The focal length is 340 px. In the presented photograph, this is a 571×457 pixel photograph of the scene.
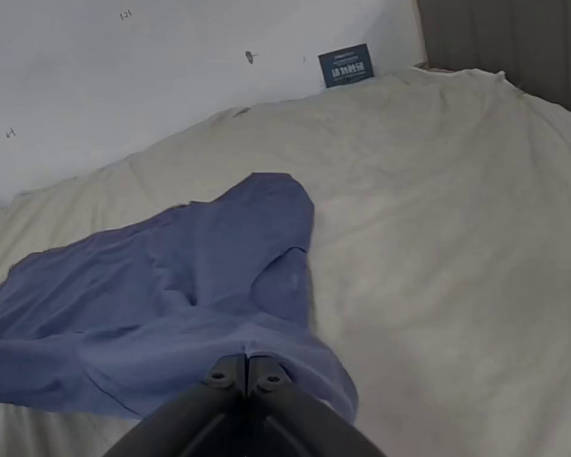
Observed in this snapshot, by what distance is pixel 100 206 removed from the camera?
2.382 ft

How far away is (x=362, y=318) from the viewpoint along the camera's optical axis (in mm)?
330

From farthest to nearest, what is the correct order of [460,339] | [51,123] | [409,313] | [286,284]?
[51,123]
[286,284]
[409,313]
[460,339]

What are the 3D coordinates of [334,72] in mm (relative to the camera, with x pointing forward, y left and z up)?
(1081, -177, 524)

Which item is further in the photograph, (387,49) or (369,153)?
(387,49)

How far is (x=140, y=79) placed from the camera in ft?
3.297

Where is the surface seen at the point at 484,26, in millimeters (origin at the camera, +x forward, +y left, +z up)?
(623, -477, 452)

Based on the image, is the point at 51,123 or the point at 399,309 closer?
the point at 399,309

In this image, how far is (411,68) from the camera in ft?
3.111

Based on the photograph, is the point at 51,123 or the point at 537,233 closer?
the point at 537,233

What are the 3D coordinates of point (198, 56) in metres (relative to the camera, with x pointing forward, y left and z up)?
(0.997, 0.275, 0.558)

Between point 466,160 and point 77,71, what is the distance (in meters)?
1.177

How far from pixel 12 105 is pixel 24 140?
0.498ft

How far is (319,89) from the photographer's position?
110.8 centimetres

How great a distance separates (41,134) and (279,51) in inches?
36.72

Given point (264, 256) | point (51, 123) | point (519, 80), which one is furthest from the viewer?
point (51, 123)

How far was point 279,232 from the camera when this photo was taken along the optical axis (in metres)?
0.440

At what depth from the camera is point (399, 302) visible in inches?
13.10

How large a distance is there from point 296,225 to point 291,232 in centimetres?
1.7

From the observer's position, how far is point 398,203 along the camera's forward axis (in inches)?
17.72

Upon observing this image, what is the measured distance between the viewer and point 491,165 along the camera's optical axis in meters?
0.443

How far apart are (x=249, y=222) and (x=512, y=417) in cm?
37.9

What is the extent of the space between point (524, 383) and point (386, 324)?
0.465ft
